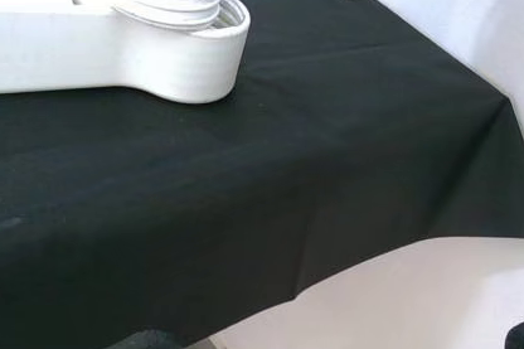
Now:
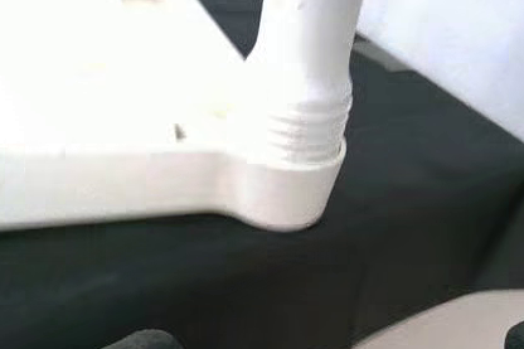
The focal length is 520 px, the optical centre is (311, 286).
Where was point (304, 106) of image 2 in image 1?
out of view
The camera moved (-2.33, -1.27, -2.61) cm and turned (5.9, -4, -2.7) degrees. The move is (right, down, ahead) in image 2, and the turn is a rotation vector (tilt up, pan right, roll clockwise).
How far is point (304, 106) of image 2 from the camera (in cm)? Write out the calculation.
In image 1: out of view, so can't triangulate
Estimated depth: about 23.1 cm
